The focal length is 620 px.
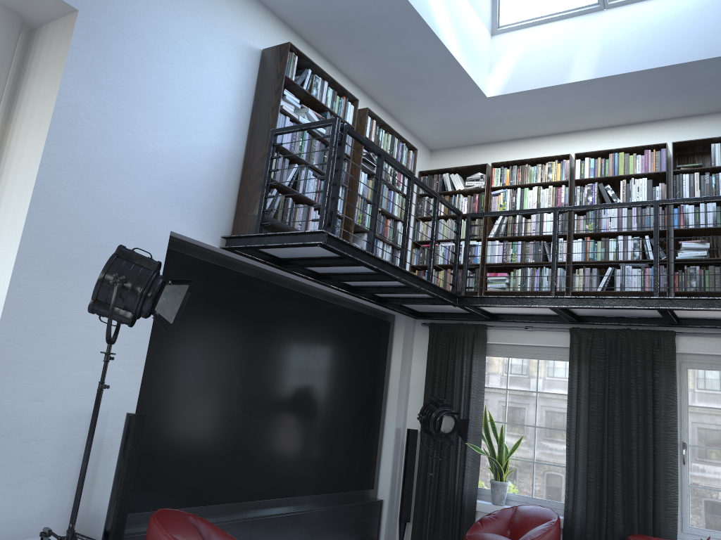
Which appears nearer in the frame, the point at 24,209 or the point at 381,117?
the point at 24,209

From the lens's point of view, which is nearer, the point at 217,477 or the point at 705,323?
the point at 217,477

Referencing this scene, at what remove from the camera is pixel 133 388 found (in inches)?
156

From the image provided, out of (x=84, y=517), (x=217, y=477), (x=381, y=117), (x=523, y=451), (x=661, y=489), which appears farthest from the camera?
(x=381, y=117)

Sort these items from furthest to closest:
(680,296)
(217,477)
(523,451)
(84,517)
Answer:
(523,451), (680,296), (217,477), (84,517)

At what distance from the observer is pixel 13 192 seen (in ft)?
11.8

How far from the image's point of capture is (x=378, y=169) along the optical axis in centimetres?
485

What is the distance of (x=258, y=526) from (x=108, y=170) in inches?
118

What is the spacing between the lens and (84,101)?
376 cm

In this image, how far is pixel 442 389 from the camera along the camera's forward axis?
671cm

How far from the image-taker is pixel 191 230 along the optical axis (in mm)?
4425

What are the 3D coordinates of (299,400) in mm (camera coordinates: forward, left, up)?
(5554, 542, -1385)

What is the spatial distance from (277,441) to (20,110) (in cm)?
321

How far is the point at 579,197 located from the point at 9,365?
5151 millimetres

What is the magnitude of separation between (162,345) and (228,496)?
1.36m

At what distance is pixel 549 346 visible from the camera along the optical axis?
6.39 metres

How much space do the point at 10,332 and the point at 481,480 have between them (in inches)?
190

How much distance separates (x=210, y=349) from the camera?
15.4 feet

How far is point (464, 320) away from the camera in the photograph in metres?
6.88

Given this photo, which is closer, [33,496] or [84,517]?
[33,496]

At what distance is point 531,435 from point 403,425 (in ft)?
4.53

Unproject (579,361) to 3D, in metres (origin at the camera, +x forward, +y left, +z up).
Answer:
(6.00, -2.11, -1.12)

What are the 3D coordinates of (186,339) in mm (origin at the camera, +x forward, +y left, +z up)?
(4506, 1254, -682)
